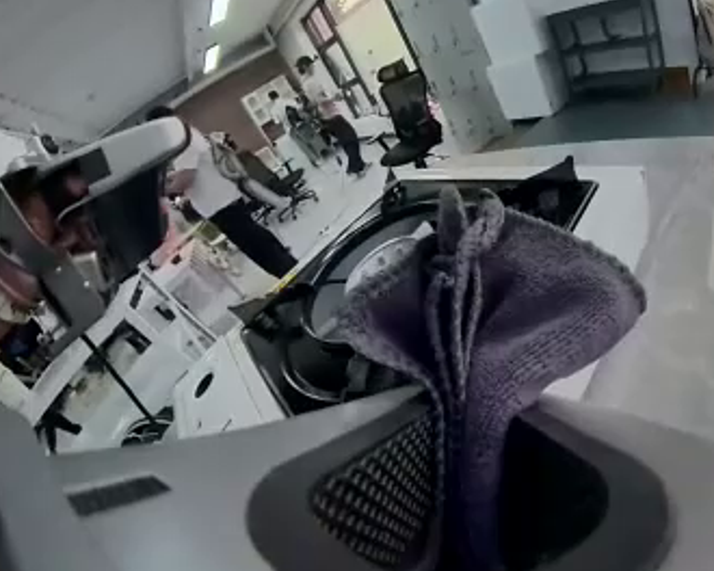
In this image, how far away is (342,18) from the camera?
12.963 feet

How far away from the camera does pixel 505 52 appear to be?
1.846 metres

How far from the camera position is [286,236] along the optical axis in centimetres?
401.5

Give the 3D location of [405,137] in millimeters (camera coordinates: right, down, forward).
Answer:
(393, -1357, 2820)

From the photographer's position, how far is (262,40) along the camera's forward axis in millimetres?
4984

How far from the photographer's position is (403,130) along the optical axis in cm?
279.4

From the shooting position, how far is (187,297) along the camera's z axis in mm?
3102

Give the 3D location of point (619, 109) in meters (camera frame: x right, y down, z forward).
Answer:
(1.643, -1.139, 1.453)

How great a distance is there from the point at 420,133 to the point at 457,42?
85.2cm

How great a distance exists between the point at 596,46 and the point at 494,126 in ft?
3.785

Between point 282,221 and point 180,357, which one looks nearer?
point 180,357

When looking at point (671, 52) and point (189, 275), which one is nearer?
point (671, 52)

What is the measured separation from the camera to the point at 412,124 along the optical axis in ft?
8.816

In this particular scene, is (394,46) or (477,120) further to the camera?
(394,46)

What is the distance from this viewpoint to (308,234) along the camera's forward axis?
367.4 centimetres

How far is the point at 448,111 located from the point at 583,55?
4.703ft

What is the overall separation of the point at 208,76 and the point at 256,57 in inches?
34.35
